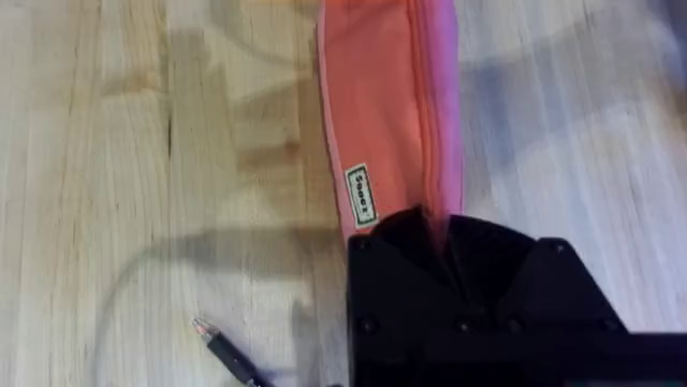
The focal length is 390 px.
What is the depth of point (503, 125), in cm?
30.0
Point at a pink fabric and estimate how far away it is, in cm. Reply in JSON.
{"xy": [388, 39], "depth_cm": 21.3}
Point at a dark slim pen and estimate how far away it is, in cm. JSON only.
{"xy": [237, 363], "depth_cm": 23.9}
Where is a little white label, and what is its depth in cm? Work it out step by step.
Pixel: (356, 173)
Edge pixels: (355, 166), (367, 225)
Span in the image = sqrt((367 - 355)^2 + (225 - 166)^2) = 60 px
Actual span: about 3.6 cm
Depth = focal length * actual span / span in the image = 390 * 3.6 / 60 = 23.4 cm
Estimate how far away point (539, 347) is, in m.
0.091
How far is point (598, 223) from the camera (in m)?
0.291
